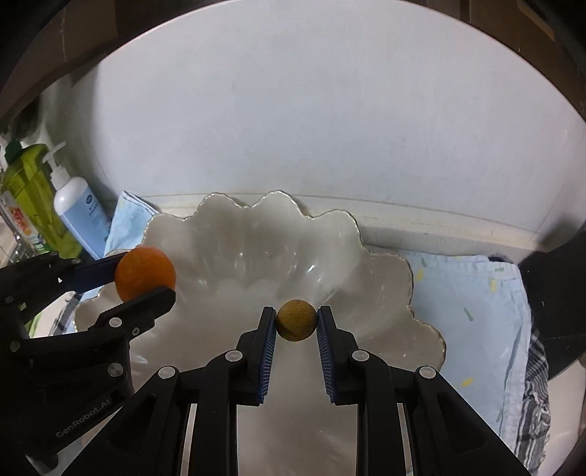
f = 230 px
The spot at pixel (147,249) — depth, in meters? Estimated at 0.124 meters.
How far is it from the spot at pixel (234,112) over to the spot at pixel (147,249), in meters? I'd say 0.123 meters.
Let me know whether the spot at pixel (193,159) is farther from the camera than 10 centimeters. yes
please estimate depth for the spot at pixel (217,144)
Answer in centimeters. Roughly 17.7 centimeters from the viewpoint.
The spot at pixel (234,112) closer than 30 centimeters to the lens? yes
